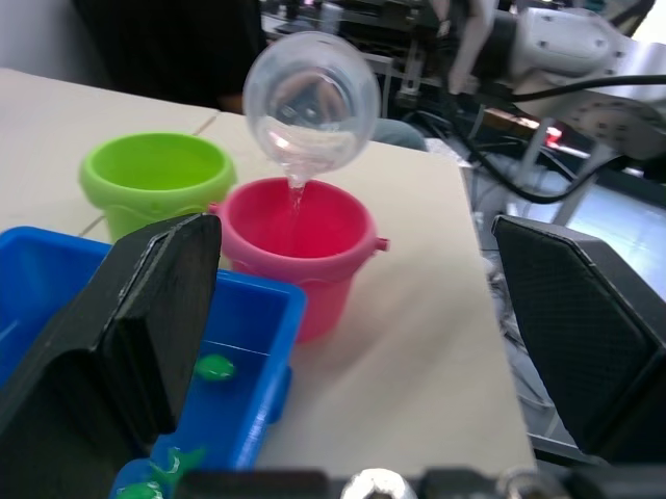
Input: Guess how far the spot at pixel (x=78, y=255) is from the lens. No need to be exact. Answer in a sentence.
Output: Along the camera's viewing axis, the spot at pixel (x=78, y=255) is 10 inches out.
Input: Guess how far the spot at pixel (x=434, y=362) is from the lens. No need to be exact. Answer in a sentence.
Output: Along the camera's viewing axis, the spot at pixel (x=434, y=362) is 12 inches out.
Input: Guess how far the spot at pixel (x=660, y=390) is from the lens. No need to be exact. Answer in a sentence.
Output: Along the camera's viewing axis, the spot at pixel (x=660, y=390) is 2 inches out.
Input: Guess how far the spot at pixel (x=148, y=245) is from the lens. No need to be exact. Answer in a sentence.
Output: Along the camera's viewing axis, the spot at pixel (x=148, y=245) is 3 inches out.
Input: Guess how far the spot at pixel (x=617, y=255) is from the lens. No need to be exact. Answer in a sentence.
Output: Along the camera's viewing axis, the spot at pixel (x=617, y=255) is 3 inches out.
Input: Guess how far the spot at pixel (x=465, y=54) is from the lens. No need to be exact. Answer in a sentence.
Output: Along the camera's viewing axis, the spot at pixel (x=465, y=54) is 11 inches out.
